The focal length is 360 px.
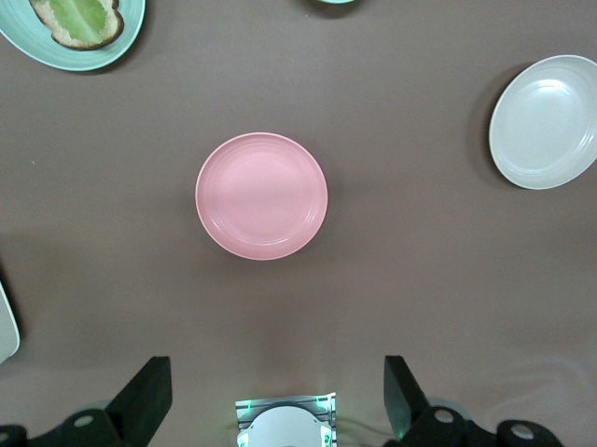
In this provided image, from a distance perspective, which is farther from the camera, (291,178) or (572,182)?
(572,182)

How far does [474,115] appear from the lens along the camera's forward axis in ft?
1.81

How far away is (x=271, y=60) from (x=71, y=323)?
54.4 cm

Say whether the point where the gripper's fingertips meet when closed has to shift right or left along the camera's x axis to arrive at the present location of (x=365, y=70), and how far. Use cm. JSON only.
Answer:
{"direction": "right", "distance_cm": 10.2}

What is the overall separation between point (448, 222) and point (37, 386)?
2.571 feet

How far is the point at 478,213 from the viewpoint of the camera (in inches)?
23.82

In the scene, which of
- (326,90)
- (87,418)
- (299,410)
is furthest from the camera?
(299,410)

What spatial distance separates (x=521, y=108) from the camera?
545 millimetres

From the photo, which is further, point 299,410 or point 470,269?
point 299,410

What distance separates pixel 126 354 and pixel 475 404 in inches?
27.37

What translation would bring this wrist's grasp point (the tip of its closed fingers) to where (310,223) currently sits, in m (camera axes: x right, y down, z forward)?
(0.024, -0.069, 0.409)

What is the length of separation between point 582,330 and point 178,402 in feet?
2.61

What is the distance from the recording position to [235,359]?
66.3cm

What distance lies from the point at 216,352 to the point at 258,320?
101 mm

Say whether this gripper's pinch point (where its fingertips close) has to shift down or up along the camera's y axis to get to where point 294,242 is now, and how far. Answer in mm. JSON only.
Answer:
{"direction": "up", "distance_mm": 38}

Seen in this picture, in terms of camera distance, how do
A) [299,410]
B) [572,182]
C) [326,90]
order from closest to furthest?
[326,90] < [572,182] < [299,410]

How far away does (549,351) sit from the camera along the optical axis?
712 millimetres

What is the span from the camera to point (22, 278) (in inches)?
22.90

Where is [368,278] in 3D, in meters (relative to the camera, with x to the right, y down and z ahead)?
(0.117, 0.089, 0.629)

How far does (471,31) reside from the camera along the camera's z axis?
51.2 cm

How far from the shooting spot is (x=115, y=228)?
56.7cm

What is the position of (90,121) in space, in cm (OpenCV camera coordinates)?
(-30.1, -15.2, 51.3)

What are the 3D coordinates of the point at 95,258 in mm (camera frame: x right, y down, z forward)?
(-332, 50, 580)

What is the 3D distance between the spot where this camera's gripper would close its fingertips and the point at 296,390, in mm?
589

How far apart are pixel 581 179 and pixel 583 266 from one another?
0.17 metres

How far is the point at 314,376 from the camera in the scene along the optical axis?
0.69m

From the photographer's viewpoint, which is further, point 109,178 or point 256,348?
point 256,348
